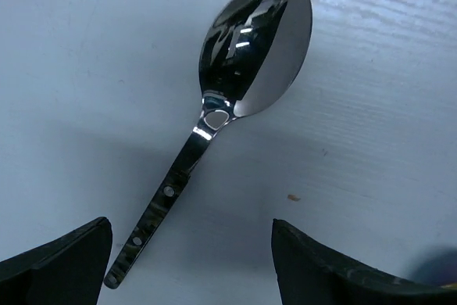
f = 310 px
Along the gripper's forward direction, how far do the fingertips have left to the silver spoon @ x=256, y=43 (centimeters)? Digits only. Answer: 4.8
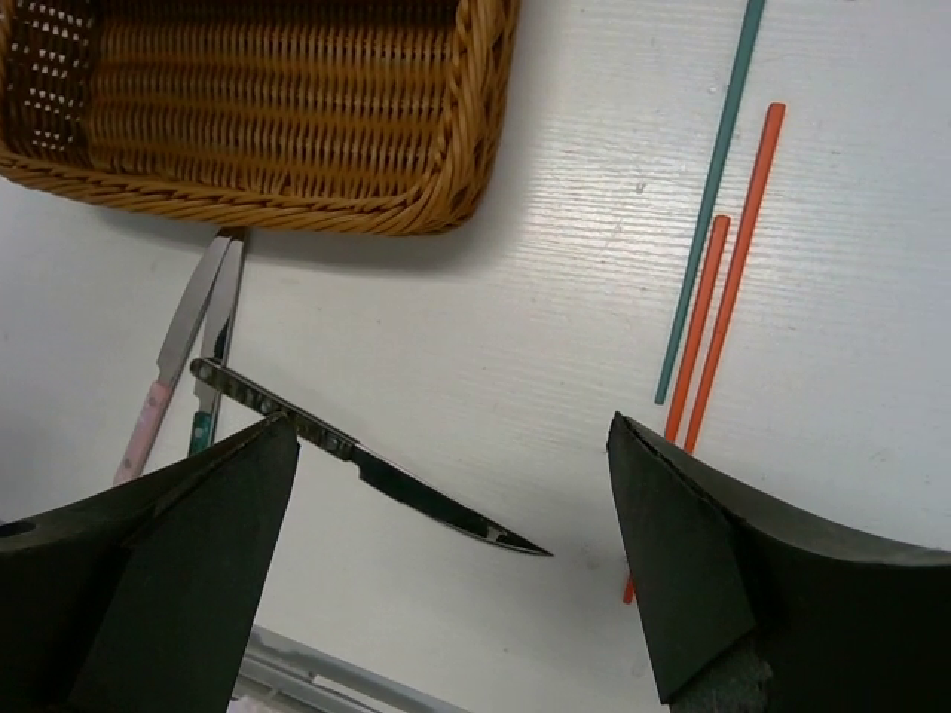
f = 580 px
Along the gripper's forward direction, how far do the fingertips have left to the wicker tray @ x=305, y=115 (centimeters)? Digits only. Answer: 22.9
